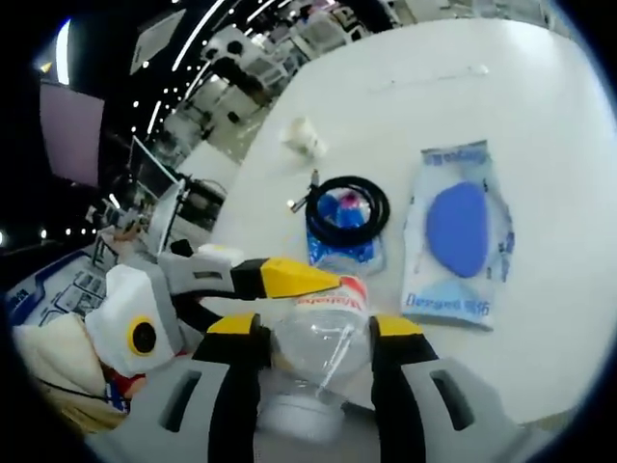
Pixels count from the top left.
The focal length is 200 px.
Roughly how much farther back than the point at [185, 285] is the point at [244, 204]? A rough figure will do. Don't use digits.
Thirty-eight centimetres
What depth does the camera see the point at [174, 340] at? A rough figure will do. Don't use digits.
Eleven centimetres
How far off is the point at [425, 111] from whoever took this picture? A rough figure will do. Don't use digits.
Twenty-eight centimetres
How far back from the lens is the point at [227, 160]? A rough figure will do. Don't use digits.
One hundred ninety-five centimetres
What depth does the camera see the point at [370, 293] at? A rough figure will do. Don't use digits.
Twenty-three centimetres
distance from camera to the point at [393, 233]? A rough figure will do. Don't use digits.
Twenty-four centimetres
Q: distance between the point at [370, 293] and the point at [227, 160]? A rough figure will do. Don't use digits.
Two hundred thirteen centimetres
